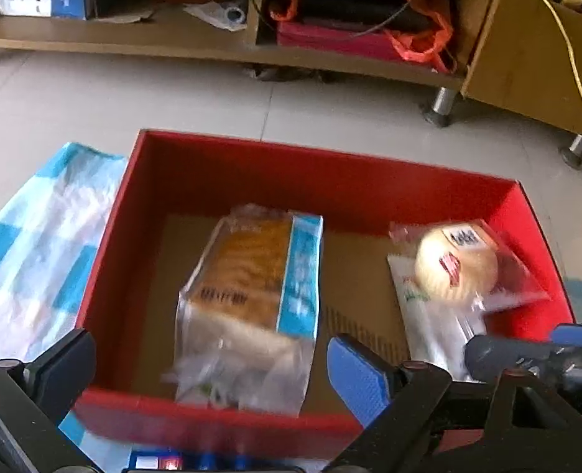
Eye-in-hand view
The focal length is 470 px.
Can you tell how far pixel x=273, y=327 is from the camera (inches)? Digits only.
9

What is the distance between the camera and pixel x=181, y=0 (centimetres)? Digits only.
88

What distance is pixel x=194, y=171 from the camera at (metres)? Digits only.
0.31

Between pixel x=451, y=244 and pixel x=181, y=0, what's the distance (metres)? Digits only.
0.84

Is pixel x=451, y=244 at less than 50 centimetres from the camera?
yes

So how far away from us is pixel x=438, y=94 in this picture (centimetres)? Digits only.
91

